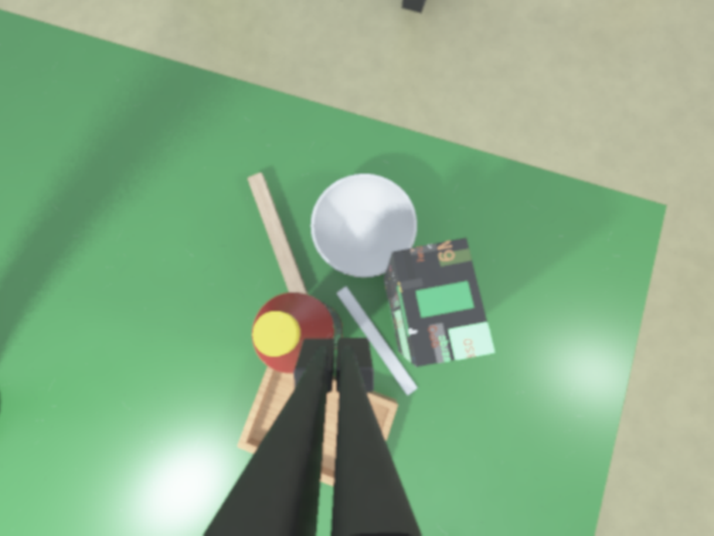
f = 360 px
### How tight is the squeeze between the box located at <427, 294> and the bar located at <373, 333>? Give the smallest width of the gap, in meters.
About 0.007 meters

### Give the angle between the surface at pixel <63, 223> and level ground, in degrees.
About 0°

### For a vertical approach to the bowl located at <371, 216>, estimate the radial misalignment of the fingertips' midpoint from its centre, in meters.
About 0.120 meters

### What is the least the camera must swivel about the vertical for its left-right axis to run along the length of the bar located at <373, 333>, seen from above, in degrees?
About 55°

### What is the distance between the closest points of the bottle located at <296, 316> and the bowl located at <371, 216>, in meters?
About 0.039 meters

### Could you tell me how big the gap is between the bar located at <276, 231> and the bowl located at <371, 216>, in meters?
About 0.037 meters

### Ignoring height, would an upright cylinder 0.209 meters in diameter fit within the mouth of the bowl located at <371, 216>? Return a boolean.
False

